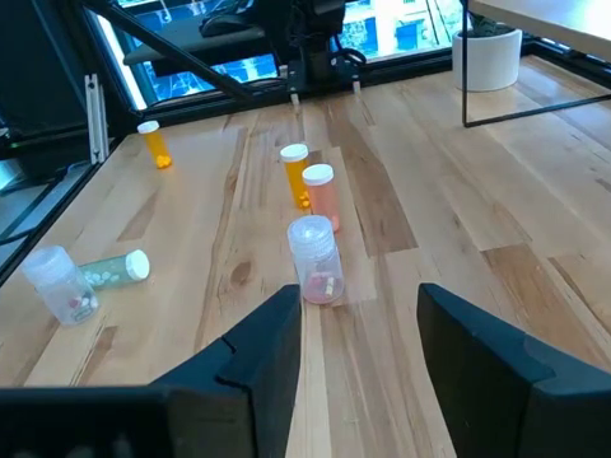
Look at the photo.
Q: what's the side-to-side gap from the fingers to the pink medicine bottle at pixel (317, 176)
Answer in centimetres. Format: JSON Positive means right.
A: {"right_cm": -2.0}
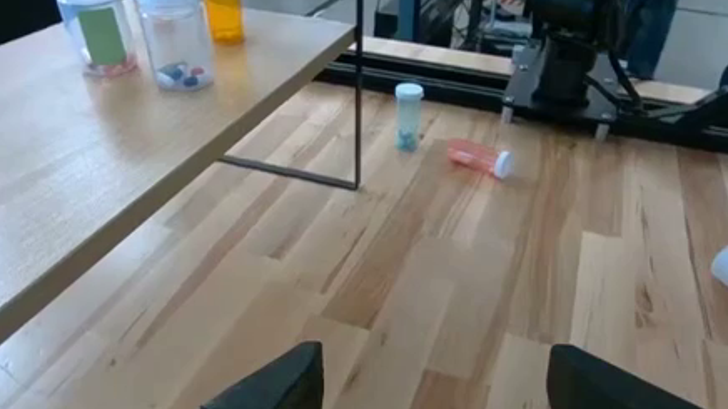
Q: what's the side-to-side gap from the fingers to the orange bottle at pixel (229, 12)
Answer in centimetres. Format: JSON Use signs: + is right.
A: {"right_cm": -12.5}
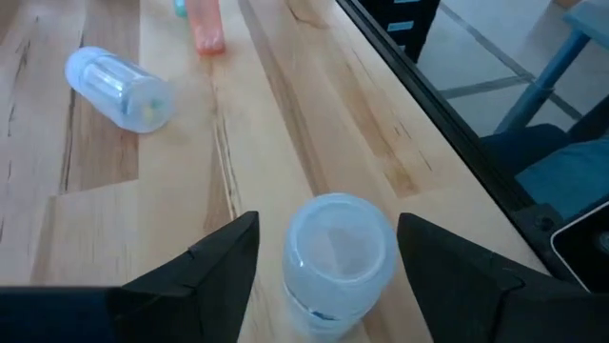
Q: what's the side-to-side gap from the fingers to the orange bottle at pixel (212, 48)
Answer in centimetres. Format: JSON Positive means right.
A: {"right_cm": -8.2}
